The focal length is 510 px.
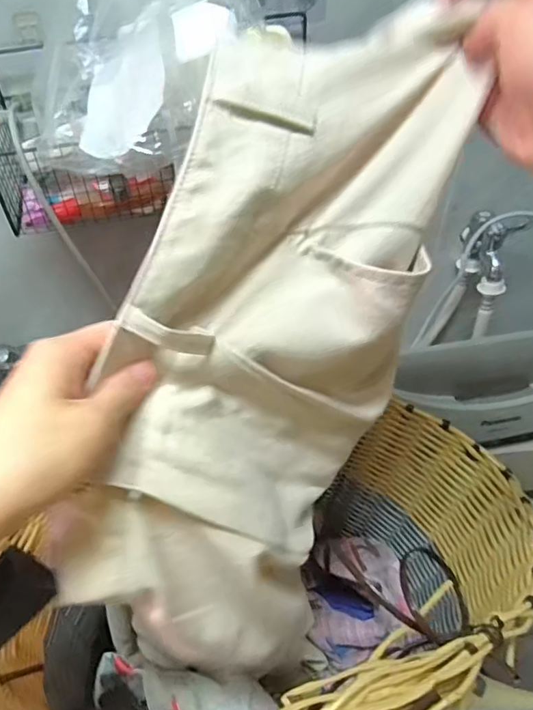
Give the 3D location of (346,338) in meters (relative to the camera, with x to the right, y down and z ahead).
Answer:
(0.043, -0.007, 0.288)

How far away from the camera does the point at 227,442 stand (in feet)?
0.987

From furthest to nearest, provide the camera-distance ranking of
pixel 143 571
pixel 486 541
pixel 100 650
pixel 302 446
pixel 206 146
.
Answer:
pixel 100 650
pixel 486 541
pixel 302 446
pixel 143 571
pixel 206 146

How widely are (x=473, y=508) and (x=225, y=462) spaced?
0.310m

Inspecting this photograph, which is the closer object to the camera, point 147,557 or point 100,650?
point 147,557

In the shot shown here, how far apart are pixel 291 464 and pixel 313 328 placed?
0.116 metres

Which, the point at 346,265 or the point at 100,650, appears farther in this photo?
the point at 100,650

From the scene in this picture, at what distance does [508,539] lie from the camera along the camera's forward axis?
454 mm

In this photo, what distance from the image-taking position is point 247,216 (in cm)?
26.1

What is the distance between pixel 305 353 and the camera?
292 mm

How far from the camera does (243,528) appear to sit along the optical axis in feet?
0.966

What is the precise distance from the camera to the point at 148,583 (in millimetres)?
273

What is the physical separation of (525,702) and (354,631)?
234mm

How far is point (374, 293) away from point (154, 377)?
0.415ft

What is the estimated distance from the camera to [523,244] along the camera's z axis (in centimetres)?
76.0

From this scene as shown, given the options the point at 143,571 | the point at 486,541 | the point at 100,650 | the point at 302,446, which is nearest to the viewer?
the point at 143,571

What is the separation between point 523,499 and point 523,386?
386 mm

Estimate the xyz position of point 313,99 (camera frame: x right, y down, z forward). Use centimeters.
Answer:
(2.1, -12.4, 26.4)

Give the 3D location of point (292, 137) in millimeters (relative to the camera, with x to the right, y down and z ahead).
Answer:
(11, -104, 260)

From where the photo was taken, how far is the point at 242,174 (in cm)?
25.1

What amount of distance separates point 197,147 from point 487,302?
688mm

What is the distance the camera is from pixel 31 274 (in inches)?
28.89

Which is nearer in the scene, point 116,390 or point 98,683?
point 116,390
